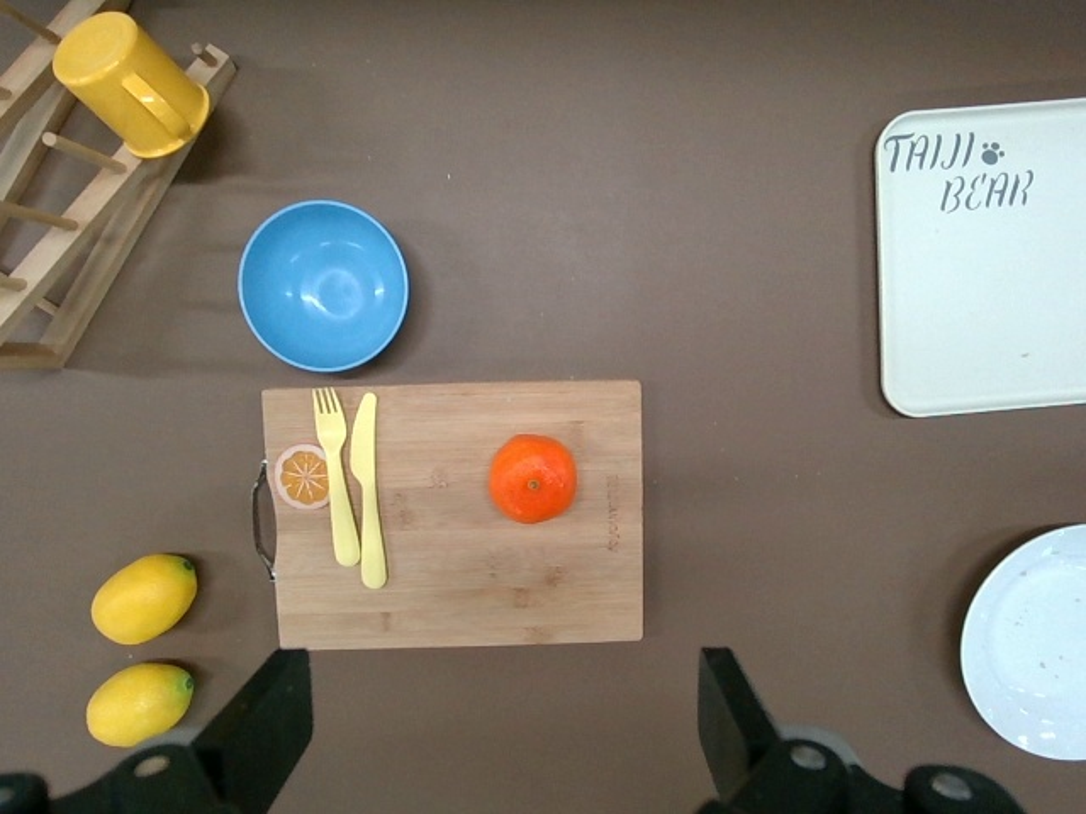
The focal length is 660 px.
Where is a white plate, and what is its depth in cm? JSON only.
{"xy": [1024, 636], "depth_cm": 61.5}
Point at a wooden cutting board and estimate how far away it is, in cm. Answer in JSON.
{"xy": [477, 577], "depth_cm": 58.7}
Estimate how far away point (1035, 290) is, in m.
0.585
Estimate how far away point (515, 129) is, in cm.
56.2
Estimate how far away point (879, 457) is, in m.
0.599
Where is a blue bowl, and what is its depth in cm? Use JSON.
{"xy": [323, 278], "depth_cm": 55.7}
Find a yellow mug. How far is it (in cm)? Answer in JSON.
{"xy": [114, 68], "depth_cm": 43.6}
